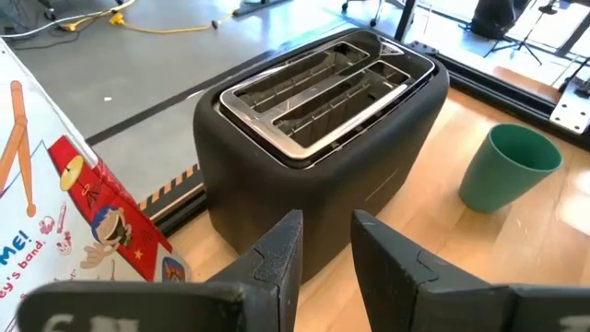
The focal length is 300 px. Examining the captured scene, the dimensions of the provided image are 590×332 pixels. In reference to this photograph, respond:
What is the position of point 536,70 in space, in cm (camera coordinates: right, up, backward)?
(194.6, 80.4, -241.0)

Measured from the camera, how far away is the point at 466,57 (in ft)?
2.108

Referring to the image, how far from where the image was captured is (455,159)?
461mm

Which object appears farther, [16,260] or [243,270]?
[16,260]

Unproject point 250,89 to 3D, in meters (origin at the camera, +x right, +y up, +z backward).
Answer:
(-0.038, 0.063, -0.239)

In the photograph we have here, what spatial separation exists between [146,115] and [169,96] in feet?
0.674

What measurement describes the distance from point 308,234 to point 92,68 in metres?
2.311

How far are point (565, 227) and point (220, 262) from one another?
1.464 feet

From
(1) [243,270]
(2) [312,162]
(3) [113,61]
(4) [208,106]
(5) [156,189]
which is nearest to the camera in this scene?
(1) [243,270]

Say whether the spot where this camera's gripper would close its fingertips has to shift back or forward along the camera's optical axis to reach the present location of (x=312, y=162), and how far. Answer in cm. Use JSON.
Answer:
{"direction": "forward", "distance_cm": 8.6}

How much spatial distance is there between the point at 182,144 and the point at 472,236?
149.4 cm

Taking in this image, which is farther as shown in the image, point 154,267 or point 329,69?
point 329,69

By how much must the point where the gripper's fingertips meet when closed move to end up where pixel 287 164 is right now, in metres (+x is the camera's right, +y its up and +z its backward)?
(-0.017, 0.022, -0.085)

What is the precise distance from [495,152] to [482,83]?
0.335 meters

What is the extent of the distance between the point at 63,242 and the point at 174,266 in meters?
0.122

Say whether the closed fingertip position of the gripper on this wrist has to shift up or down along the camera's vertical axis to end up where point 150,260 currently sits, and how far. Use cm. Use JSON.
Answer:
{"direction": "down", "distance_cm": 5.1}

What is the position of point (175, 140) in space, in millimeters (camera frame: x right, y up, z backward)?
(-658, 153, -1604)

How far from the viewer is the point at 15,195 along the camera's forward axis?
13.1 cm

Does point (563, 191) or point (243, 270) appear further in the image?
point (563, 191)

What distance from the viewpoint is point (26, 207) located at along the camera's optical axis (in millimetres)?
136

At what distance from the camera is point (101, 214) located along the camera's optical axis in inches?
7.26

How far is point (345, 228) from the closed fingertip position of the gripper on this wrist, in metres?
0.165

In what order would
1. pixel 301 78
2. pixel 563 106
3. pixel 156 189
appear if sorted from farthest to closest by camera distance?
pixel 156 189, pixel 563 106, pixel 301 78

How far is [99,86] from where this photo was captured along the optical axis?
6.055 feet

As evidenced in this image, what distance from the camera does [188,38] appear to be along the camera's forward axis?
228.4cm

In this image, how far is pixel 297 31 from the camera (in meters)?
2.502

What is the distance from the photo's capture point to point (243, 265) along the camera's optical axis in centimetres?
6.5
